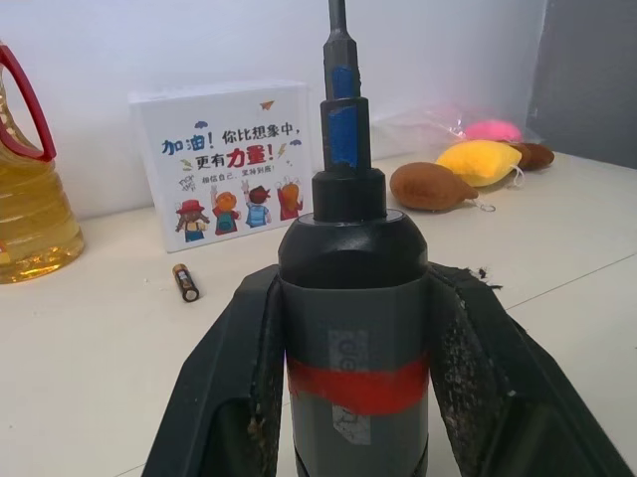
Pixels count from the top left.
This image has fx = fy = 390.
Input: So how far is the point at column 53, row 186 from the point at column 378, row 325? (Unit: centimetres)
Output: Roughly 41cm.
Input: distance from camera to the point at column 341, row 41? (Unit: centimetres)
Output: Somewhere near 8cm.
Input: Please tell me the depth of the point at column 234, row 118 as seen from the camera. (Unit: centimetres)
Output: Depth: 38cm.
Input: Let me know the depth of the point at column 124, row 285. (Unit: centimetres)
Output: That's 35cm.
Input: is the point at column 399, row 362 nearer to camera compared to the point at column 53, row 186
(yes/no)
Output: yes
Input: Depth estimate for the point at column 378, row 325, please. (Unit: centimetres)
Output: 8cm, roughly.
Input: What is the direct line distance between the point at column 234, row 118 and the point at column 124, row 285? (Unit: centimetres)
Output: About 19cm.
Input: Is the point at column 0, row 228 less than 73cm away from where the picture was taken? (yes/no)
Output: yes
